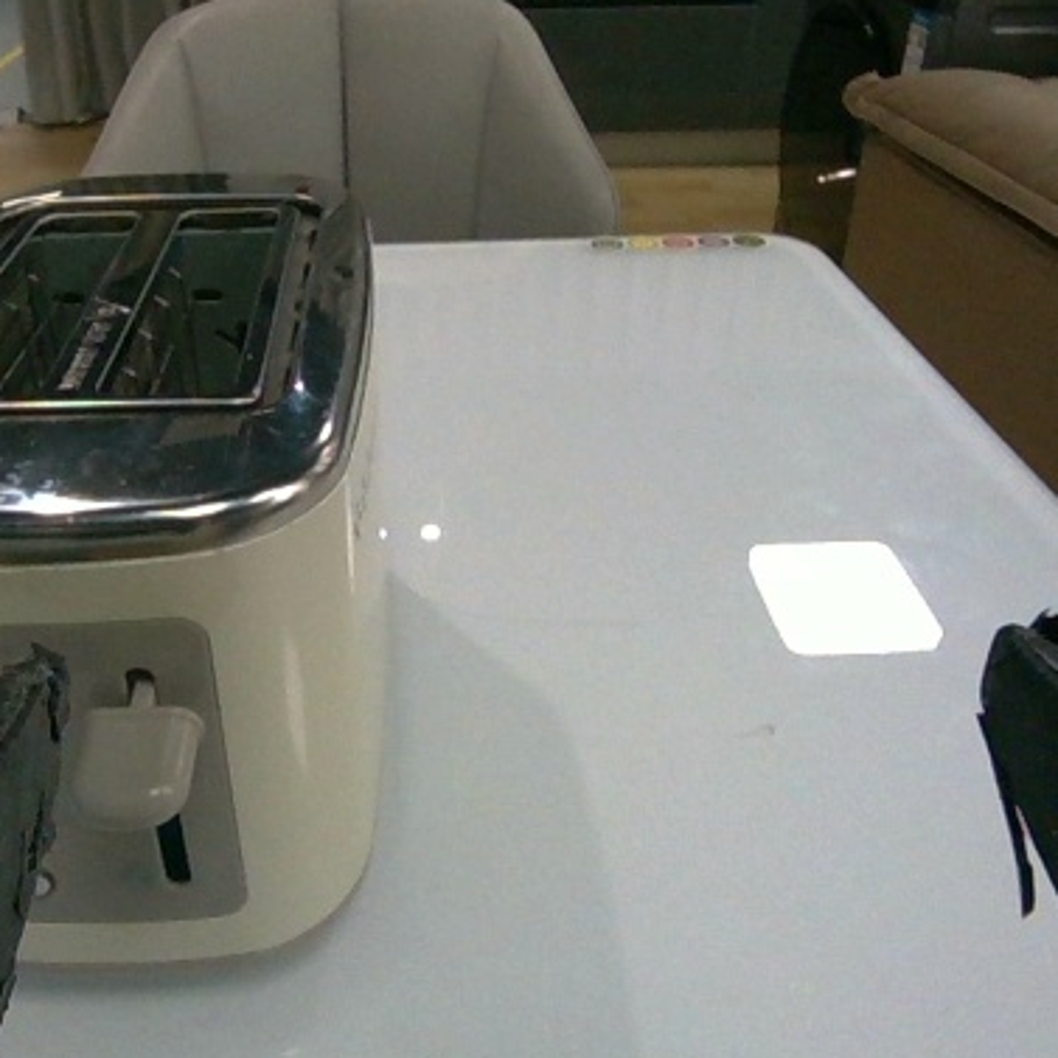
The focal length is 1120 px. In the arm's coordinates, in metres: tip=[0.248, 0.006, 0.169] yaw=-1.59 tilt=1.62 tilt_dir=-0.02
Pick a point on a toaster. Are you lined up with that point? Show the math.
Toaster: pixel (94, 568)
Where the gripper would land if lowered straight down: below the image
Gap right in the image ≈ -0.076 m
Gap up in the image ≈ 0.126 m
Image right, in the arm's axes = (cos(yaw), sin(yaw)) = (cos(-1.59), sin(-1.59)) = (-0.019, -1.000)
Image up, in the arm's axes = (-sin(yaw), cos(yaw)) = (1.000, -0.019)
Move = gap right * image right + gap up * image up = -0.076 * (-0.019, -1.000) + 0.126 * (1.000, -0.019) = (0.127, 0.074) m
Target = tip + move = (0.248, 0.006) + (0.127, 0.074) = (0.375, 0.080) m
Length of the move = sqrt(0.127^2 + 0.074^2) = 0.147 m
Lined up (within 0.02 m)? 0.147 >= 0.02, so no
